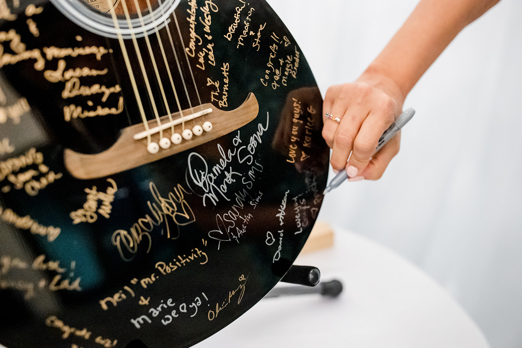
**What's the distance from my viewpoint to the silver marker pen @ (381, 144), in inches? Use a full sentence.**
Along the camera's viewing axis, the silver marker pen @ (381, 144) is 19.5 in out.

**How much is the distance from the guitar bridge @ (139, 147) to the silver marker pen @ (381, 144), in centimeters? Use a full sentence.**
The distance of the guitar bridge @ (139, 147) from the silver marker pen @ (381, 144) is about 25.1 cm.

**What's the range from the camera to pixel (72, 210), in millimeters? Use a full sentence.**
The distance between the lens and pixel (72, 210) is 348 mm.

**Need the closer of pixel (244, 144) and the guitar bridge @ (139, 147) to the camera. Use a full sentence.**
Between the guitar bridge @ (139, 147) and pixel (244, 144), the nearer to the camera turns out to be the guitar bridge @ (139, 147).

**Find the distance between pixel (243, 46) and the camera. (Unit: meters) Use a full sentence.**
From the lens, pixel (243, 46) is about 0.420 m away.

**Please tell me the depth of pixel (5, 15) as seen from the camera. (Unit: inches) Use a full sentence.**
The camera is separated from pixel (5, 15) by 12.7 in.

